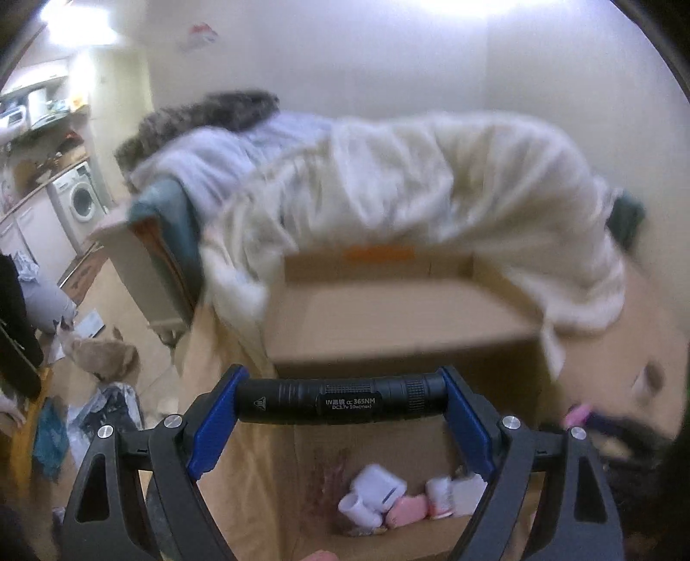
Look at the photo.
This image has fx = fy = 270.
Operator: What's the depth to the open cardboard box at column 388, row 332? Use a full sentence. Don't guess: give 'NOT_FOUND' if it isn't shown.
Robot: The depth of the open cardboard box at column 388, row 332 is 24.5cm.
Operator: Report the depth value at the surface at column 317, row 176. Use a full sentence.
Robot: By my estimate, the surface at column 317, row 176 is 41.2cm from the camera.
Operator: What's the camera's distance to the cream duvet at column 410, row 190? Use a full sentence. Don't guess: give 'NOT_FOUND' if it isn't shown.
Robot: The depth of the cream duvet at column 410, row 190 is 40.4cm.
